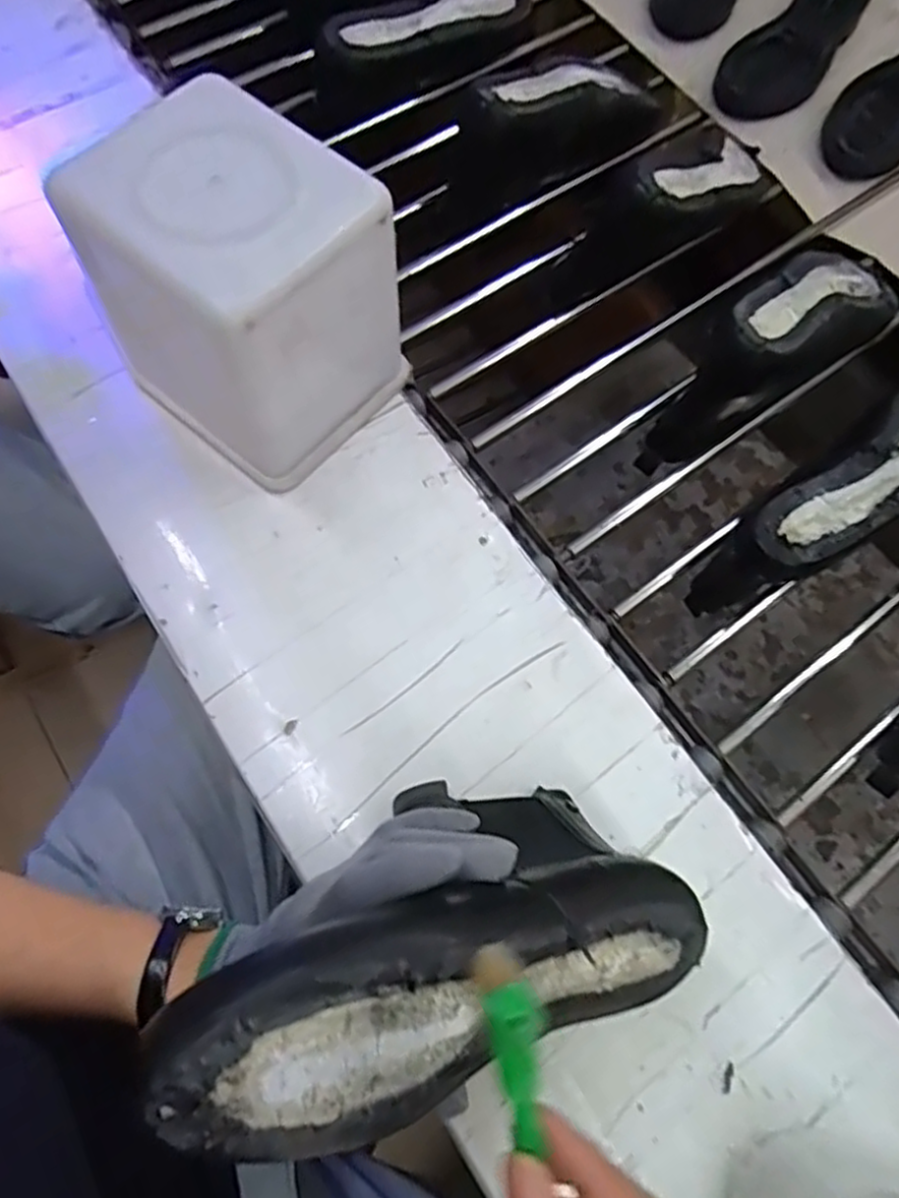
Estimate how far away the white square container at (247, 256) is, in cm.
44.5
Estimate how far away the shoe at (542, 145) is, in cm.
63.4
